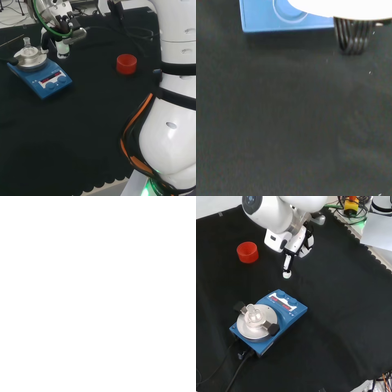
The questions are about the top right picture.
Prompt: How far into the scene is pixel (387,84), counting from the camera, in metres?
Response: Roughly 0.336 m from the viewpoint.

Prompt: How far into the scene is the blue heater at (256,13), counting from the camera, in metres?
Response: Roughly 0.324 m from the viewpoint.

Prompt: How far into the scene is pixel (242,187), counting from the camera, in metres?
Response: Roughly 0.314 m from the viewpoint.

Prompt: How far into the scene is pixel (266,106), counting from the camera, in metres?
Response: Roughly 0.329 m from the viewpoint.

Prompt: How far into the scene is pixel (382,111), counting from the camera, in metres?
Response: Roughly 0.330 m from the viewpoint.

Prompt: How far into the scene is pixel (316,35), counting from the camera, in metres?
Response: Roughly 0.344 m from the viewpoint.

